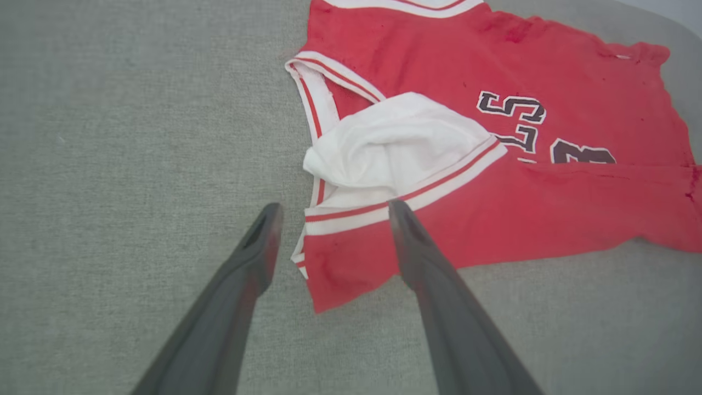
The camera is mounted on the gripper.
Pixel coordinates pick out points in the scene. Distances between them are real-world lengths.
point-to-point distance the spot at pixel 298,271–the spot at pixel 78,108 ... 18.9 cm
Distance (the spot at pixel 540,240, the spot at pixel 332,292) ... 16.8 cm
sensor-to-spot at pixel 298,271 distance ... 17.5 cm
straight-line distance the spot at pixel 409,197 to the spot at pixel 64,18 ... 30.1 cm
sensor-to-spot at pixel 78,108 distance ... 17.8 cm
